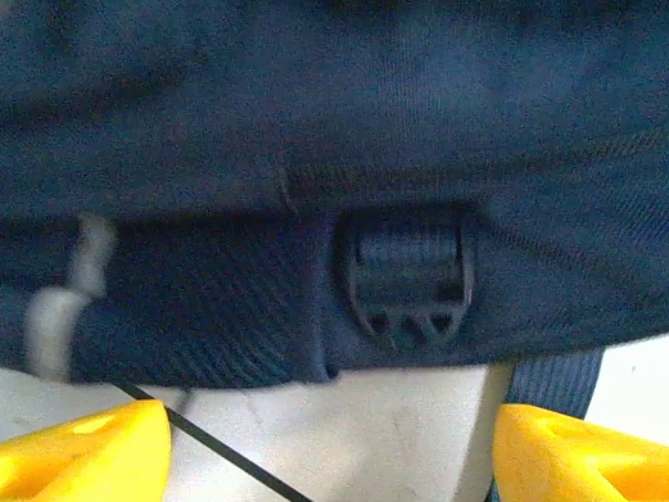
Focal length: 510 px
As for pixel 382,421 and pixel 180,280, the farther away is pixel 382,421.
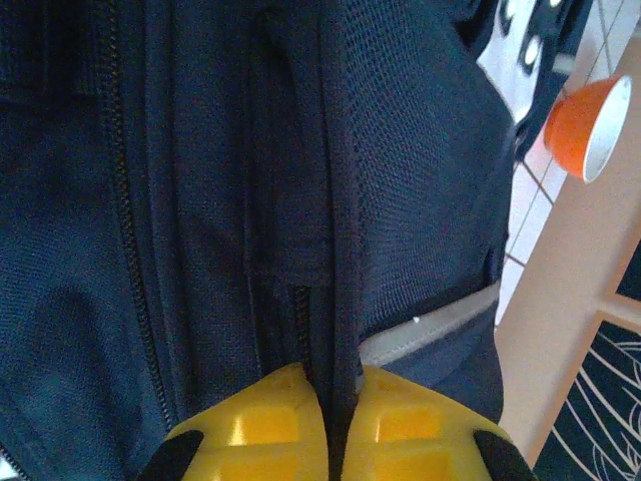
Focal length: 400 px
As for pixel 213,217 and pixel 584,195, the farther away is pixel 584,195.
